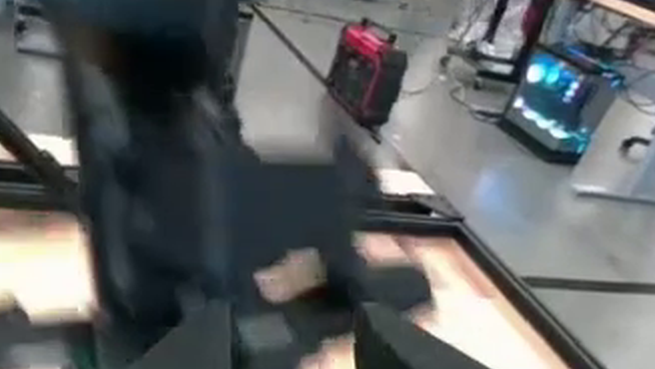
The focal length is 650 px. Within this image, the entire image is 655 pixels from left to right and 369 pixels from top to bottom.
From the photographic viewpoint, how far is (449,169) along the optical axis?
3294 mm

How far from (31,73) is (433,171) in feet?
6.33

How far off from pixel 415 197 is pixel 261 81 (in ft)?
8.66

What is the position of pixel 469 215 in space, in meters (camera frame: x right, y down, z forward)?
(0.592, 0.136, 2.881)

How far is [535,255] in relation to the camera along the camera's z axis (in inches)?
107.30

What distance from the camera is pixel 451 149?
11.686ft

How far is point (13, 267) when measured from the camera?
1.869 ft

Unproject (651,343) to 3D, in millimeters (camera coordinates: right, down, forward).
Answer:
(1095, 548, 2362)

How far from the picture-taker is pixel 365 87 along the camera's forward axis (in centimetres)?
337.1

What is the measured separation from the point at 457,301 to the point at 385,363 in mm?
682

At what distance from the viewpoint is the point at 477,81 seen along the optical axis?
4.53 meters

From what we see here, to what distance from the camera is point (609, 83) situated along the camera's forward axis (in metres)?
3.68

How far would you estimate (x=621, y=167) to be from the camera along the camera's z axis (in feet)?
12.95

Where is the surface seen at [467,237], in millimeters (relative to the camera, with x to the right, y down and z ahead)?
(176, 69, 869)

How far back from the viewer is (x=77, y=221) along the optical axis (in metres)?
0.66
